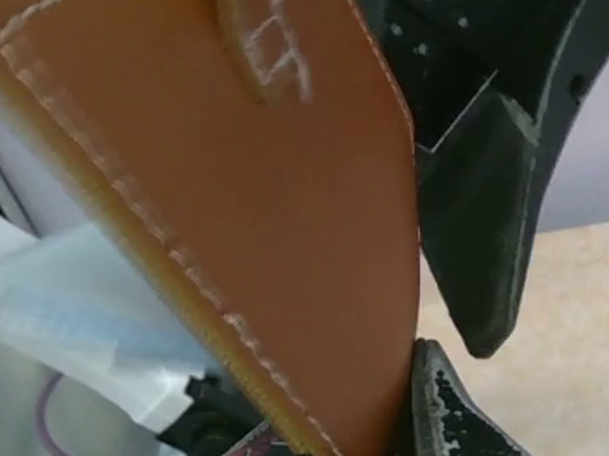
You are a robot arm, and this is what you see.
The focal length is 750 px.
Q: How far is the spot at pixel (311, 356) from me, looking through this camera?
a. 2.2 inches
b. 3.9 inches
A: b
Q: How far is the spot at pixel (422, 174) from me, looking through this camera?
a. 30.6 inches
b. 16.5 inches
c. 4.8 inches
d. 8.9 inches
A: d
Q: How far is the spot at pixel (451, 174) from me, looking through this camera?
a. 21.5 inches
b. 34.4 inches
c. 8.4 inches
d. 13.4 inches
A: c
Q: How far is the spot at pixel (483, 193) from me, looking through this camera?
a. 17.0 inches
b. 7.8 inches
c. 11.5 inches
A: b
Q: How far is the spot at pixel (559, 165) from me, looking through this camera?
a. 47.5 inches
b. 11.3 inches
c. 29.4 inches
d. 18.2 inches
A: c
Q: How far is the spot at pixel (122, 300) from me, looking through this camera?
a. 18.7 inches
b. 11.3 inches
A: a
